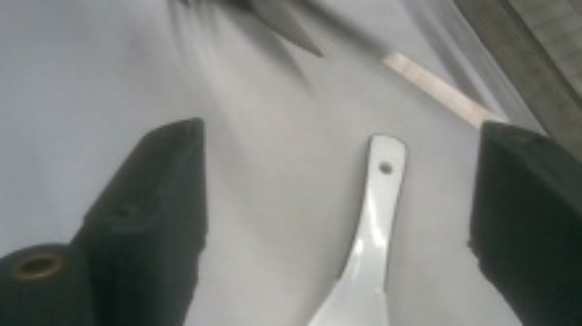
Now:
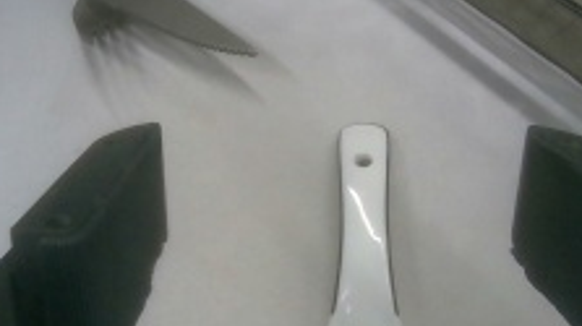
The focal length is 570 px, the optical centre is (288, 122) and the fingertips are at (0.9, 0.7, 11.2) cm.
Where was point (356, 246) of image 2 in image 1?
[365, 238]
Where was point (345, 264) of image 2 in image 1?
[354, 251]
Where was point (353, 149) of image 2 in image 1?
[379, 157]
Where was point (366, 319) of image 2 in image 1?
[361, 291]
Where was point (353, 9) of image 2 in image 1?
[402, 34]
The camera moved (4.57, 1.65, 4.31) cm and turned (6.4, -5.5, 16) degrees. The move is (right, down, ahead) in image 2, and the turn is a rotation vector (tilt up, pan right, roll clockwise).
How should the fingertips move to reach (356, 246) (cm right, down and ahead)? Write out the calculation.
In image 1: (365, 238)
Lens distortion: small
Without the rotation = (365, 238) rotated by (-6.4, 5.5, -16) degrees = (464, 273)
Shift in x = 464 − 356 = 108 px
Pixels from centre = 464 − 288 = 176 px
Depth = (focal length × move right − pixels from centre × move ahead) / shift = (570 × 4.57 − 176 × 4.31) / 108 = (2604.9 − 758.56) / 108 = 1846.34 / 108 = 17.1 cm
Right of the camera = (x − centre x) × depth / focal length = (356 − 288) × 17.1 / 570 = 2.0 cm
Down from the camera = (y − centre y) × depth / focal length = (246 − 122) × 17.1 / 570 = 3.7 cm
Offset = (right, down, depth) − fingertips = (2.0, 3.7, 17.1) − (0.9, 0.7, 11.2) = (1.1, 3.0, 5.9) cm
Between the fingers? no
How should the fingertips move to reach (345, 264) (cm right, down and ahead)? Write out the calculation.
In image 1: (354, 251)
Lens distortion: small
Without the rotation = (354, 251) rotated by (-6.4, 5.5, -16) degrees = (457, 290)
Shift in x = 457 − 345 = 112 px
Pixels from centre = 457 − 288 = 169 px
Depth = (focal length × move right − pixels from centre × move ahead) / shift = (570 × 4.57 − 169 × 4.31) / 112 = (2604.9 − 728.39) / 112 = 1876.51 / 112 = 16.8 cm
Right of the camera = (x − centre x) × depth / focal length = (345 − 288) × 16.8 / 570 = 1.7 cm
Down from the camera = (y − centre y) × depth / focal length = (264 − 122) × 16.8 / 570 = 4.2 cm
Offset = (right, down, depth) − fingertips = (1.7, 4.2, 16.8) − (0.9, 0.7, 11.2) = (0.8, 3.5, 5.6) cm
Between the fingers? no
